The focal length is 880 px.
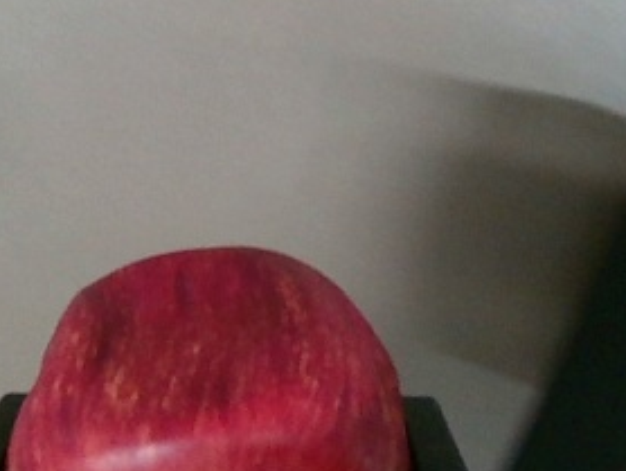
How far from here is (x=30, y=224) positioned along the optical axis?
1.480ft

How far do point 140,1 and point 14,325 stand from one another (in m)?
0.19

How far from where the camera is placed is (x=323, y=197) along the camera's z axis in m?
0.45

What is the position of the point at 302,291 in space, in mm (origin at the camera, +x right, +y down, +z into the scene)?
(-2, 9, 144)

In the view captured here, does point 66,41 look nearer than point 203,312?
No

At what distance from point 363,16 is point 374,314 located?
158 millimetres

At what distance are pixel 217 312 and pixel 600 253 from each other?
0.37 m

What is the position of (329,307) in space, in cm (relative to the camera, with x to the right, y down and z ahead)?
(0.3, 1.1, 14.4)

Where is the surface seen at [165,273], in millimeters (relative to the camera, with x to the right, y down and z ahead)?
(-24, 6, 144)

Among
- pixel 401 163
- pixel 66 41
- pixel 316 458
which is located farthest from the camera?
pixel 401 163

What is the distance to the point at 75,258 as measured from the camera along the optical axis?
458 millimetres

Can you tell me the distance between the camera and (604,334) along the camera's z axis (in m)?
0.44

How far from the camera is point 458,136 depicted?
0.45m

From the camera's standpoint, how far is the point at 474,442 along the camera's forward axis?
0.50 meters

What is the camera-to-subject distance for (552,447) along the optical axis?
1.478 feet

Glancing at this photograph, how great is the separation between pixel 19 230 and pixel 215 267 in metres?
0.34

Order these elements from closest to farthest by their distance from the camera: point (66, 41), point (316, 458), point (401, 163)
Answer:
point (316, 458), point (66, 41), point (401, 163)

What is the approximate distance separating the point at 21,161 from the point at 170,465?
357mm

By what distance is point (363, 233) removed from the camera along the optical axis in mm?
460

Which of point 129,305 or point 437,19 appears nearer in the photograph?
point 129,305

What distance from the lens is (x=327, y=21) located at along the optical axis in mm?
423

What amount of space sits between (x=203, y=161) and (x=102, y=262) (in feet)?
0.25

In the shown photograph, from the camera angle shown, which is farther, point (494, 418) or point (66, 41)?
point (494, 418)
